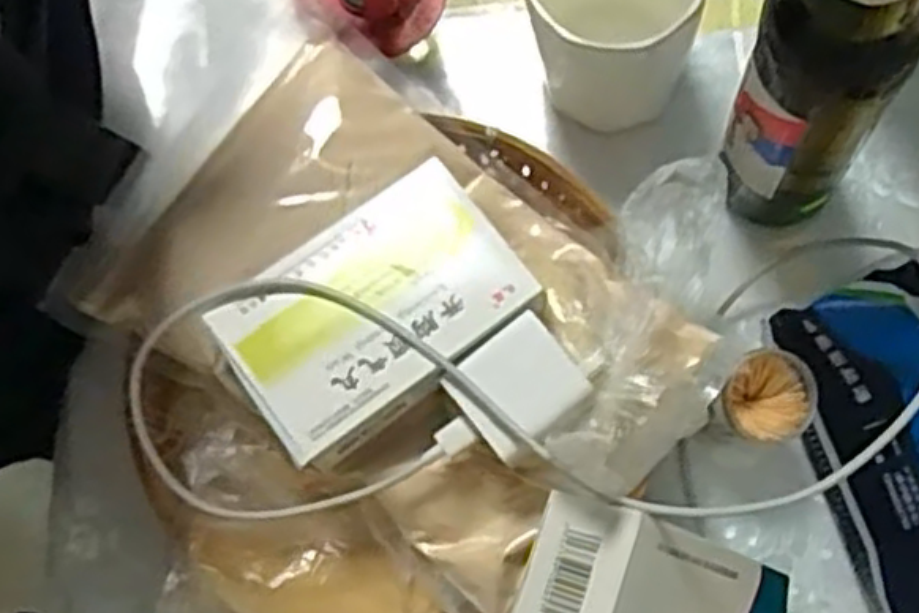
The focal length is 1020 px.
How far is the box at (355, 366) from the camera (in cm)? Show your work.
Opposite edges: (248, 399), (490, 225)
Physical span ≈ 13.3 cm
Apparent span = √((490 − 248)² + (399 − 225)²) = 298 px
Depth = focal length × physical span / apparent span = 1020 × 13.3 / 298 = 45.5 cm
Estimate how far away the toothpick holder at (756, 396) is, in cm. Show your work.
Opposite edges: (712, 405), (813, 405)
Physical span ≈ 5.1 cm
Apparent span = 813 − 712 = 101 px
Depth = focal length × physical span / apparent span = 1020 × 5.1 / 101 = 51.5 cm
